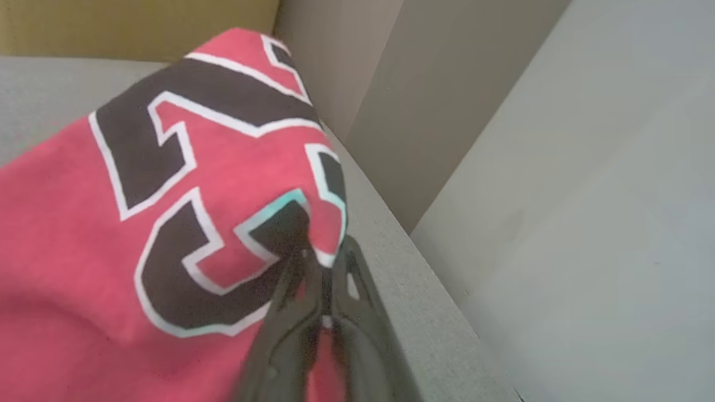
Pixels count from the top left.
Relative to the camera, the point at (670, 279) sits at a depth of 49 cm.
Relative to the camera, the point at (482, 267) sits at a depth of 68 cm.
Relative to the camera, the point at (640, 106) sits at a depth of 48 cm.
